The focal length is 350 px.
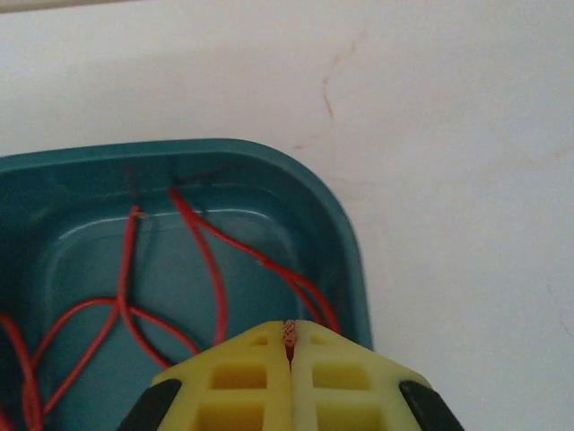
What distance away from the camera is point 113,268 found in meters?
0.178

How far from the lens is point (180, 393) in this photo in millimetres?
61

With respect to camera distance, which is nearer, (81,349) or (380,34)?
(81,349)

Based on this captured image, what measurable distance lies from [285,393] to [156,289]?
134 mm

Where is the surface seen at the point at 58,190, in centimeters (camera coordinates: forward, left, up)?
(14.1, 9.1, 1.0)

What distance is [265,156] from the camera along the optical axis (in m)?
0.125

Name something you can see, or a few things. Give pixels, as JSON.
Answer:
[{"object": "thin limp red wire", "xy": [219, 288]}]

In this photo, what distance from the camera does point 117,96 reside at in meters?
0.194

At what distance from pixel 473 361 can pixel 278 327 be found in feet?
0.492

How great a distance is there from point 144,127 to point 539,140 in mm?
224

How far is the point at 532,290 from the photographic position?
0.191 m

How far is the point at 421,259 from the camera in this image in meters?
0.190

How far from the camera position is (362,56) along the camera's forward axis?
0.203 metres

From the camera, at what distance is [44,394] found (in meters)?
0.168

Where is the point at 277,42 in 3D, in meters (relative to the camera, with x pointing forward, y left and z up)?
(0.202, 0.004, 0.099)

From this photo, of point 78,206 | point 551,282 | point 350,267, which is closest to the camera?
point 350,267

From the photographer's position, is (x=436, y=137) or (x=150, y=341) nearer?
(x=150, y=341)

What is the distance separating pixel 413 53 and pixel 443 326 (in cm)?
15.5
